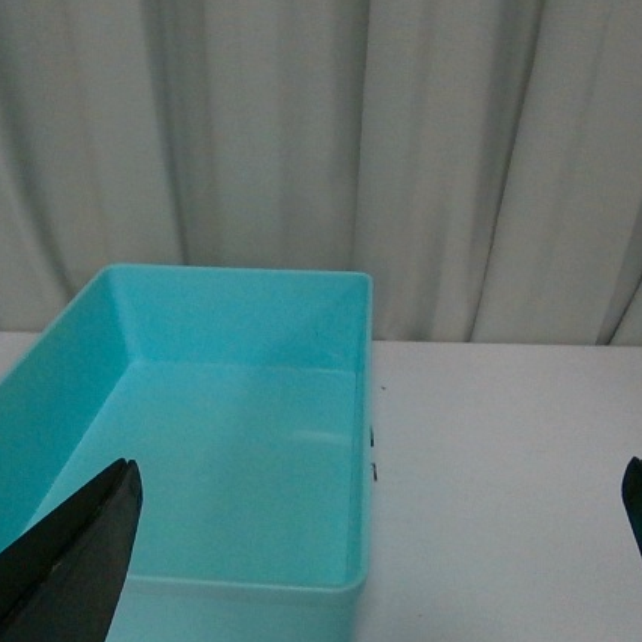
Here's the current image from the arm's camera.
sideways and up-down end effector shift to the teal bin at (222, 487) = left: 7.9 cm, down: 24.6 cm
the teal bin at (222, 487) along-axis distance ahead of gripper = 24.9 cm
